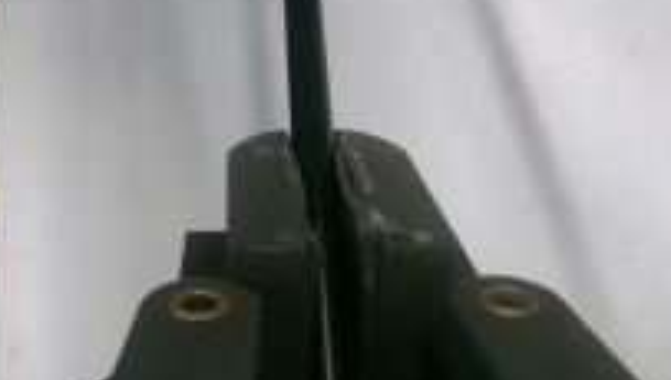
Find the distance between the spot at (94, 378) and the camera. -> 16.5 cm.
How far away from the viewer does the spot at (318, 328) sit? -> 8.7 cm.
At what distance from the camera does the spot at (666, 345) appear? -> 14.9 cm.
What is the distance between the camera and the spot at (401, 117)? -> 18.4 cm.
Need the closer of the spot at (8, 87) and the spot at (580, 378) to the camera. -> The spot at (580, 378).
Report the depth value at the spot at (583, 80). -> 18.1 cm.
